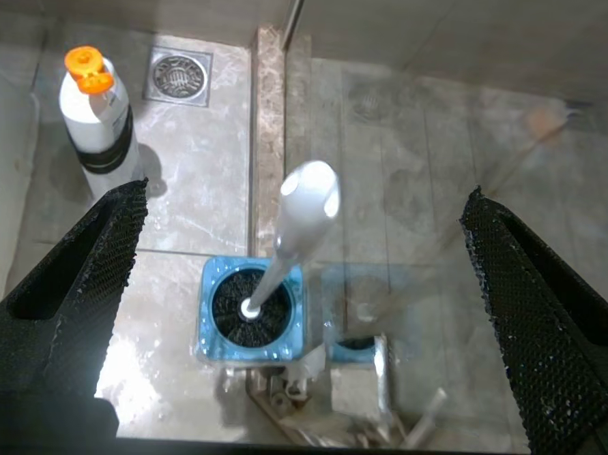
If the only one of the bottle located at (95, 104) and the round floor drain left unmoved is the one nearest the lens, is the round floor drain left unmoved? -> no
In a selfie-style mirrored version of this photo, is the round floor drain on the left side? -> no
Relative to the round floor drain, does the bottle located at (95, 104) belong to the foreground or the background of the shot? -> the foreground
